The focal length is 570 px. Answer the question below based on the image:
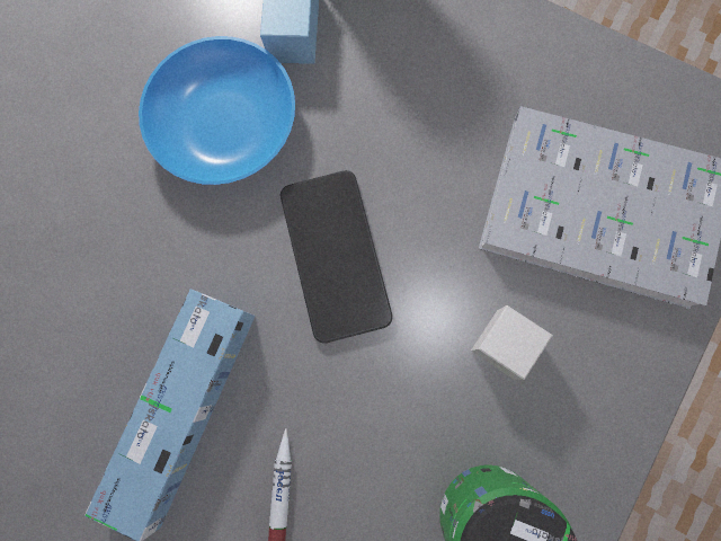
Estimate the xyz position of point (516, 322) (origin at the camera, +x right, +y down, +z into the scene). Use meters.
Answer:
(0.119, 0.040, 0.435)

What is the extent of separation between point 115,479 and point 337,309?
8.36 inches

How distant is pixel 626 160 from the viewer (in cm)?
46.9

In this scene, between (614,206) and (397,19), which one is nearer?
(614,206)

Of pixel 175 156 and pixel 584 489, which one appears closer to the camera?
pixel 584 489

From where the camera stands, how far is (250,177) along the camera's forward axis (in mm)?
507

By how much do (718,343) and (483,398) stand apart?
1.052m

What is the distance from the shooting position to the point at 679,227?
0.458 meters

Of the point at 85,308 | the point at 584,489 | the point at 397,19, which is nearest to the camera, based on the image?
the point at 584,489

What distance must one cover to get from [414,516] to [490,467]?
0.074 m

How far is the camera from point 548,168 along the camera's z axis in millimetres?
470

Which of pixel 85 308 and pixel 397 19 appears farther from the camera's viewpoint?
pixel 397 19

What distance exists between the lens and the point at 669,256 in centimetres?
45.4

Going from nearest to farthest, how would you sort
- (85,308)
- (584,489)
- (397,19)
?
1. (584,489)
2. (85,308)
3. (397,19)

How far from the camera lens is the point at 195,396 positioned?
0.435 meters

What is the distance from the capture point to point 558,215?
463 millimetres

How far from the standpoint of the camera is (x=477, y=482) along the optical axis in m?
0.401

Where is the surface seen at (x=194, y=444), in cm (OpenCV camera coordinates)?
(-13.4, 14.1, 45.8)

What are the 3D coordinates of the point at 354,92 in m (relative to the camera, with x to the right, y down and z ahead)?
(-0.006, -0.161, 0.516)

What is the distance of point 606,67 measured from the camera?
510 mm

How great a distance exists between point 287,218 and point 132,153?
15.9cm

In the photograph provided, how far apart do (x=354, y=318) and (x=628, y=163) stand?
260 millimetres

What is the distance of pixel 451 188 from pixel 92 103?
13.33 inches
